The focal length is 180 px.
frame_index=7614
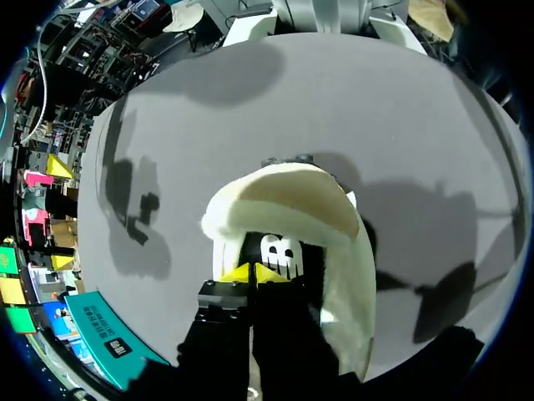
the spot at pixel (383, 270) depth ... 127 millimeters.
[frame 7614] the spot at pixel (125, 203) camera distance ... 257 millimeters.
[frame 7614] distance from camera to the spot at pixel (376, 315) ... 122 millimeters.
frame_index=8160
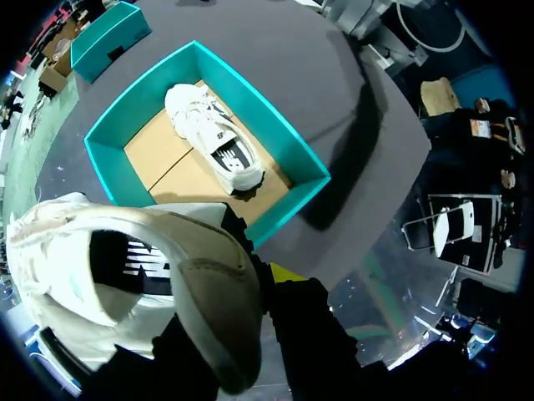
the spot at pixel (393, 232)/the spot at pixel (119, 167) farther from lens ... The spot at pixel (393, 232).
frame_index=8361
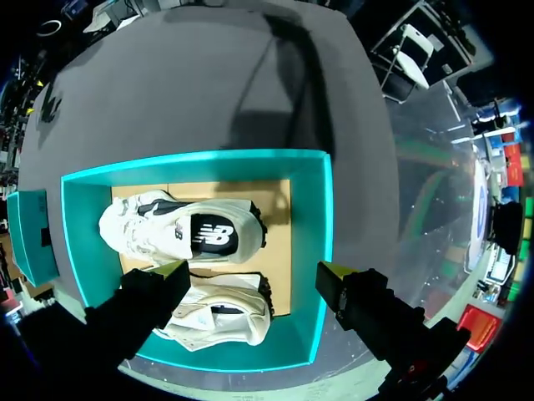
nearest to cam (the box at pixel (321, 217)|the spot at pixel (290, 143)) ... The box at pixel (321, 217).
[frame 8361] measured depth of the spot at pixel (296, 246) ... 274 millimeters.
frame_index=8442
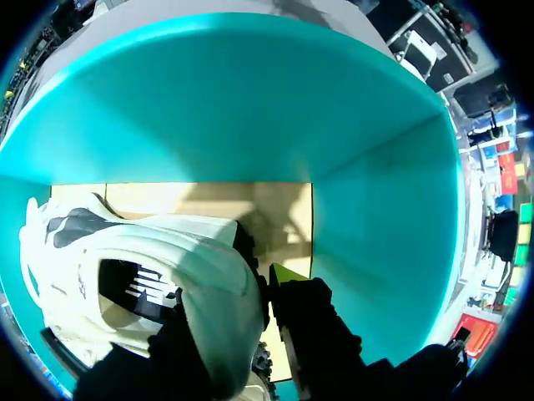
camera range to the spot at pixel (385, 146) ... 68 millimeters.
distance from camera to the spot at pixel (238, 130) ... 63 millimeters.
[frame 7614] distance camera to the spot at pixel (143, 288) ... 231 millimeters.
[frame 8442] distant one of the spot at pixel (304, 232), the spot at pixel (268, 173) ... The spot at pixel (304, 232).
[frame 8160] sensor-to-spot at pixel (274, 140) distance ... 312 millimeters.
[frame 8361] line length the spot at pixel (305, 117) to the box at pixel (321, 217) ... 218 millimeters.
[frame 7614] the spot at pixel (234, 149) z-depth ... 187 millimeters.
